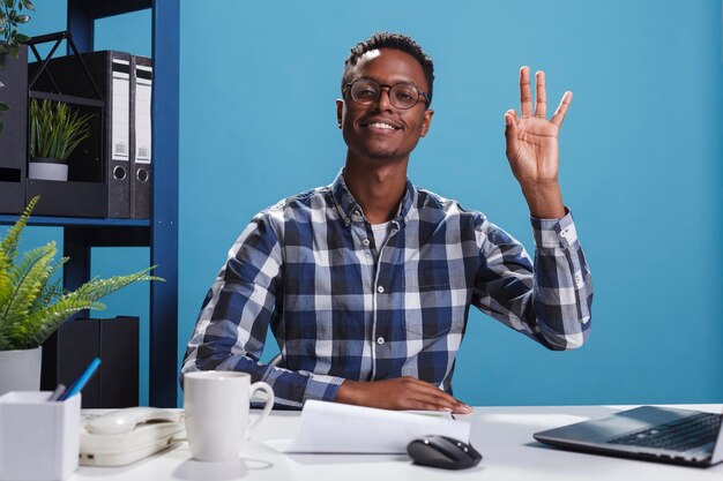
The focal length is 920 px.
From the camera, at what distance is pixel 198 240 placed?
301 centimetres

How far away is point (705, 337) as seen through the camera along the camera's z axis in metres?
3.49

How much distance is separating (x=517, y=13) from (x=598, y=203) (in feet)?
2.49

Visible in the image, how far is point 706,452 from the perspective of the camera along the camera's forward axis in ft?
3.57

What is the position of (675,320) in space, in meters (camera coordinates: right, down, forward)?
(1.18, 0.30, 3.47)

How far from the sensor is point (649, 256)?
3.45 m

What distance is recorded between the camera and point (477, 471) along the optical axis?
3.49 ft

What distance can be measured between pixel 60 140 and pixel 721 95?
251cm

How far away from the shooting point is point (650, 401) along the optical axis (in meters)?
3.35

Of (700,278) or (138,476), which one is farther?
(700,278)

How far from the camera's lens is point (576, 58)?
3.40 metres

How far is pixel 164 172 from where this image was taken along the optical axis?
2189mm

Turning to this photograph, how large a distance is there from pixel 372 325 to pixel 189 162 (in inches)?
51.2

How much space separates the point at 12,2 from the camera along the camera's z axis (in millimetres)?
2014

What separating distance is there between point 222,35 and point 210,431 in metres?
2.19

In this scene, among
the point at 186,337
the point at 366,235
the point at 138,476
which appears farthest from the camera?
the point at 186,337

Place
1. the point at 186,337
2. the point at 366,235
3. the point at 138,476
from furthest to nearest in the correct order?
1. the point at 186,337
2. the point at 366,235
3. the point at 138,476

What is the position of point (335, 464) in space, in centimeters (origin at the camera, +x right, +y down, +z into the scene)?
(-3, 26, 108)

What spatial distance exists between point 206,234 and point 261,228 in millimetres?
1107

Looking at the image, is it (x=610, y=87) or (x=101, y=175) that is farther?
(x=610, y=87)

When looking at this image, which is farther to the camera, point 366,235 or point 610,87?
point 610,87

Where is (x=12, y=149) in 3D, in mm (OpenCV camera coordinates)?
(-746, -195, 1964)

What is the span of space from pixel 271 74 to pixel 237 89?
0.13 m
